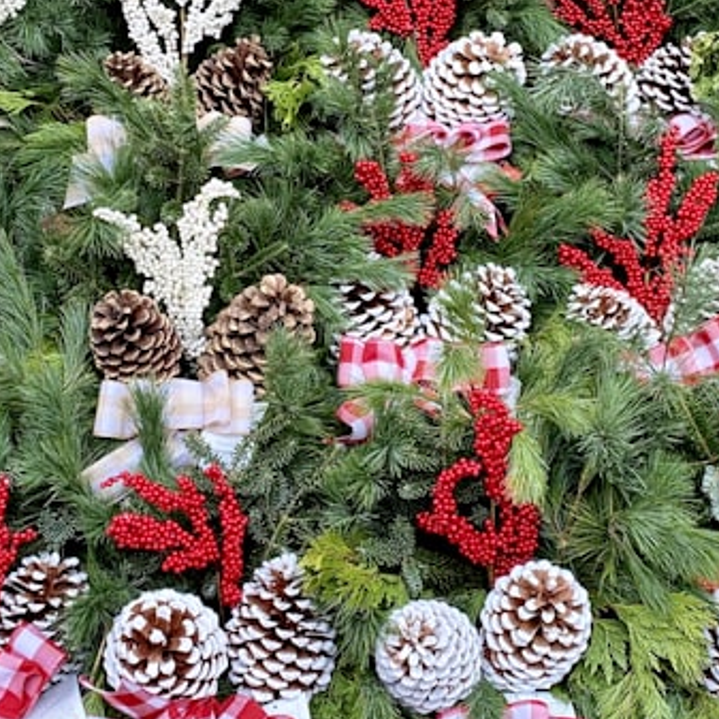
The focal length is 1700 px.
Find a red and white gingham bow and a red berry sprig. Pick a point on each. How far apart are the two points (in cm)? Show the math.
Red and white gingham bow: pixel (412, 372), depth ≈ 124.4 cm
Red berry sprig: pixel (493, 478), depth ≈ 115.5 cm
Difference in the image plane ≈ 8.2 cm
Depth difference = 124.4 - 115.5 = 8.9 cm
Total distance = √(difference in the image plane² + depth difference²) = √(8.2² + 8.9²) = 12.1 cm
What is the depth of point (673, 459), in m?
1.207
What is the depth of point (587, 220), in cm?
131.8
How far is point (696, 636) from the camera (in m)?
1.148
